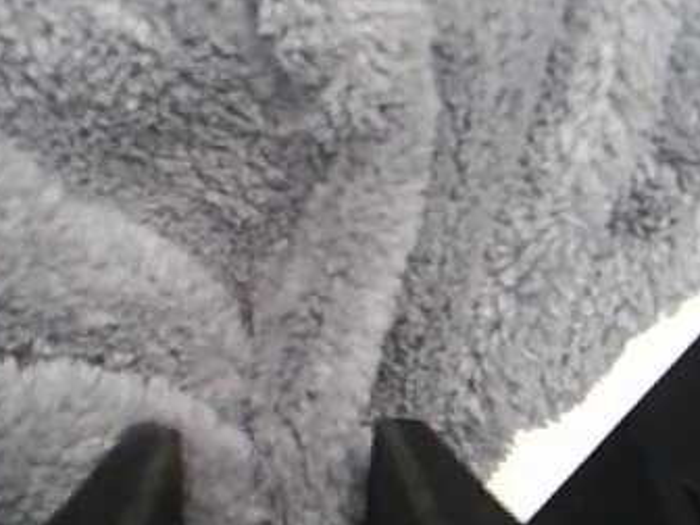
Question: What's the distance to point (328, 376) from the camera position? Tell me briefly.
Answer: The camera depth at point (328, 376) is 12.0 cm.

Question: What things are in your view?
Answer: Fluffy grey fabric, a white surface, a dark area, and two dark gripper fingers.

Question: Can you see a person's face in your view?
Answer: No, there isn't one.

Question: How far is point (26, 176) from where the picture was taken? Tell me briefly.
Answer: The depth of point (26, 176) is 11.8 cm.

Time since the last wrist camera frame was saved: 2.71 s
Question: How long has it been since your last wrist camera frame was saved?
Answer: It has been 2.71 s since the last wrist camera frame was saved.

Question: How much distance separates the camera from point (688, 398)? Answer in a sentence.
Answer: The estimated depth of point (688, 398) from the camera is 35.2 cm.

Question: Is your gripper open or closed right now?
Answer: It's open.

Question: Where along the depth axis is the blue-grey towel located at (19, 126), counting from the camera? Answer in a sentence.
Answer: The blue-grey towel located at (19, 126) appears at a camera distance of 11.7 cm.

